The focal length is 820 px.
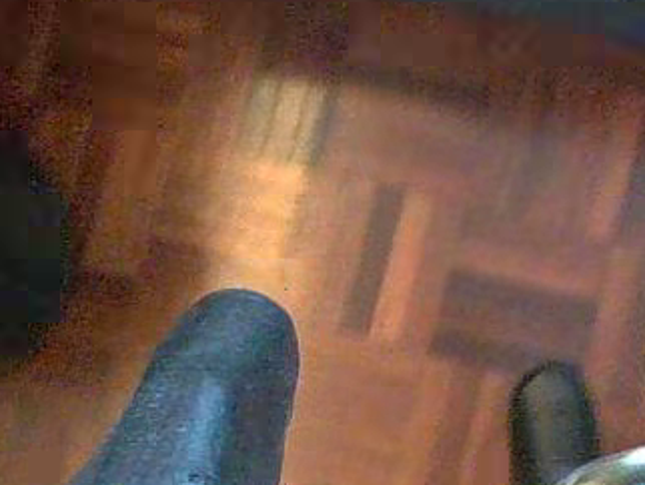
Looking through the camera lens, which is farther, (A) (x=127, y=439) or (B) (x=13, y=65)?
(B) (x=13, y=65)

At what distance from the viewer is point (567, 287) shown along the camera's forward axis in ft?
2.13

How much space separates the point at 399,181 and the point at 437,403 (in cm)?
19.0

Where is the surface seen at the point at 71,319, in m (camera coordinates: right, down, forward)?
(-0.217, 0.068, 0.723)

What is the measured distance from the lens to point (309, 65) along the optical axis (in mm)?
713

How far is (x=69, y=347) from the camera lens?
2.369 feet

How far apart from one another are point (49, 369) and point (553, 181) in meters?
0.46

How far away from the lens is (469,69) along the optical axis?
2.250 ft

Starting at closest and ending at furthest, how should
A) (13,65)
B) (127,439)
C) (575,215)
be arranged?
(127,439) < (575,215) < (13,65)

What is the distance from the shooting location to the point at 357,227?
68.9cm

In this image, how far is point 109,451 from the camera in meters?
0.07

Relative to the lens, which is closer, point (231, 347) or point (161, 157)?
point (231, 347)

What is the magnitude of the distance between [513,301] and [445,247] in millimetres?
73

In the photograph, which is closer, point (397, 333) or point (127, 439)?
point (127, 439)

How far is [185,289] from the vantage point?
27.95 inches

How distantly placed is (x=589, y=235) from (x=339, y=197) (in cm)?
21.3

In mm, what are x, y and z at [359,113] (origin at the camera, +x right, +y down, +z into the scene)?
(32, -110, 700)

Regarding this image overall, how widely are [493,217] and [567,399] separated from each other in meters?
0.16

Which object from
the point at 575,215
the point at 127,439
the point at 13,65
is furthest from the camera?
the point at 13,65

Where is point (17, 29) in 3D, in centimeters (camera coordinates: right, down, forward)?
(-27.2, -19.0, 76.7)

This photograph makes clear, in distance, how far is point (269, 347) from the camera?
0.293 ft

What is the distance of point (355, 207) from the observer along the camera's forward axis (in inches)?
27.24

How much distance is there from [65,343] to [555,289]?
423 mm
